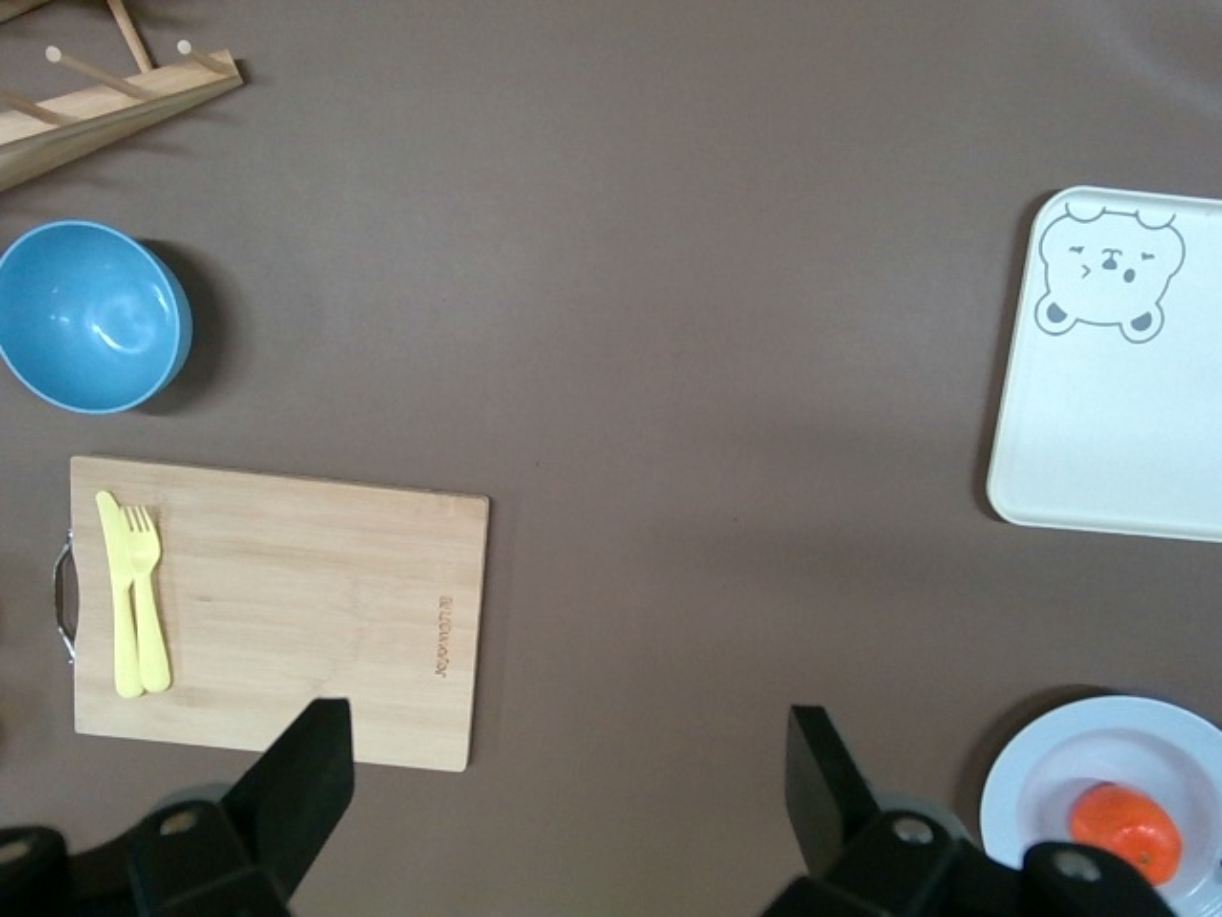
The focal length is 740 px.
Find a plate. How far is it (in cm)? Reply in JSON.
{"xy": [1110, 430], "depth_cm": 59.9}
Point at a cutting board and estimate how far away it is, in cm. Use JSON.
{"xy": [302, 591], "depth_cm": 59.8}
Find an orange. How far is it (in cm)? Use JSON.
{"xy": [1117, 820], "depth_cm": 62.1}
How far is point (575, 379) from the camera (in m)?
0.59
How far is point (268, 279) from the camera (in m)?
0.57
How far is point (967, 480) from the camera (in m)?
0.61
